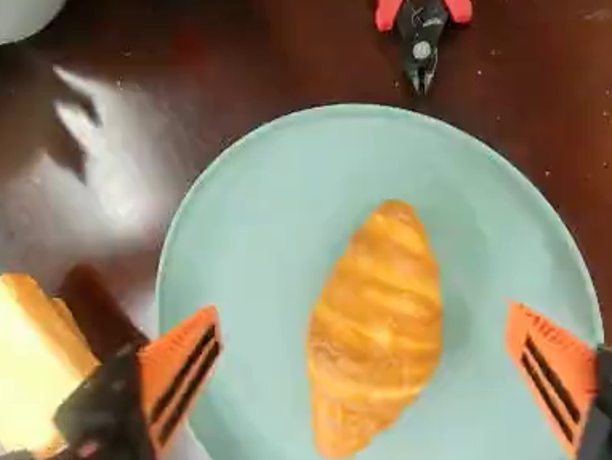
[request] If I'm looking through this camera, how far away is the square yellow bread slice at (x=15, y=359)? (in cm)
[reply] Looks like 29.8 cm.
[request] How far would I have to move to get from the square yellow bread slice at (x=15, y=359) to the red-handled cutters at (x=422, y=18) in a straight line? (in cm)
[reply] roughly 34.7 cm
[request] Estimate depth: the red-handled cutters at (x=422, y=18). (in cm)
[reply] Somewhere near 18.6 cm.
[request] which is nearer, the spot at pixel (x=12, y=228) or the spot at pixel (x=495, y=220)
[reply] Should be the spot at pixel (x=495, y=220).
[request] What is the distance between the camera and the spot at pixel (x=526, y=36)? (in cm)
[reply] Somewhere near 17.4 cm.
